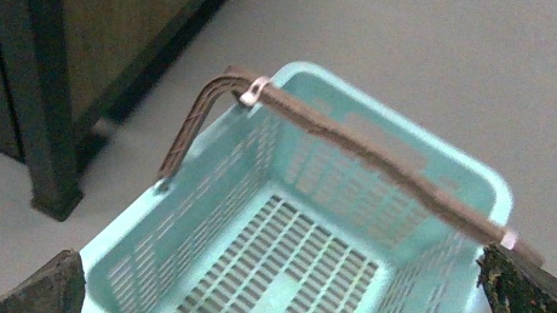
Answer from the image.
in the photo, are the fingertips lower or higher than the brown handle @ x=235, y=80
Lower
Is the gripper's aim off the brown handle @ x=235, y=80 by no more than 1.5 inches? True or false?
False
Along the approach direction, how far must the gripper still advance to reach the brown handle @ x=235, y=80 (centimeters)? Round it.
27
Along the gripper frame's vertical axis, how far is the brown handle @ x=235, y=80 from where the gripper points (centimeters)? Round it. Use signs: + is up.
-6
